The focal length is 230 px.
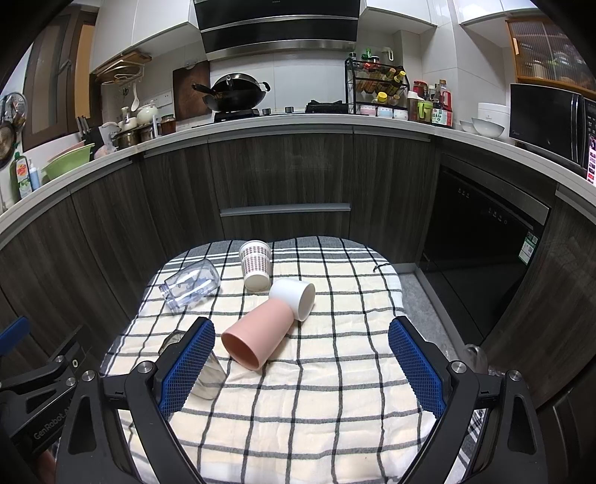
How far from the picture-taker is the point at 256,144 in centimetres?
83.2

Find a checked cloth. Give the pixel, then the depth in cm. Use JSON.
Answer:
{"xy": [335, 391], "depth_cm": 28.1}

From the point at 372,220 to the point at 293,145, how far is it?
1.628ft

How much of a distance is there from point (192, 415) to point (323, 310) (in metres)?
0.292

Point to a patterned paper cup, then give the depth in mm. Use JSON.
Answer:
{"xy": [255, 265], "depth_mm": 451}

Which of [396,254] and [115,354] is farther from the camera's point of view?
[396,254]

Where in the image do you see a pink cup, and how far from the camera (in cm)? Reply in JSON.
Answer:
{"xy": [257, 337], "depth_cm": 29.5}

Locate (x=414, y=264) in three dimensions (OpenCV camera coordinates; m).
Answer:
(0.630, 0.048, 1.168)

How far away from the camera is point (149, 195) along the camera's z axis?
36.45 inches

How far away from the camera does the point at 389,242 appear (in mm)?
1094

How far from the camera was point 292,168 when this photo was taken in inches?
35.31

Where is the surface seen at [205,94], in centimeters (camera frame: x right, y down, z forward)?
(-61.5, -103.3, 110.7)

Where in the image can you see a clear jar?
(191, 285)

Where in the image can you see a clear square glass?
(209,380)

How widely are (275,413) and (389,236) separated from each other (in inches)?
39.14

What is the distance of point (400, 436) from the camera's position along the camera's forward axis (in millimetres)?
206

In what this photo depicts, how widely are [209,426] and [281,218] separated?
2.899 ft

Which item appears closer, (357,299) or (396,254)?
(357,299)

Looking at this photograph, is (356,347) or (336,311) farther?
(336,311)

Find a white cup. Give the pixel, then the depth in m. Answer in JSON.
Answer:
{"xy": [294, 297], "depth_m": 0.366}

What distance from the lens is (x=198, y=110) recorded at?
1162 mm

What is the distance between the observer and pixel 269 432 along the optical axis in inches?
9.00

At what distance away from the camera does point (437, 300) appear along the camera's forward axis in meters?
0.939
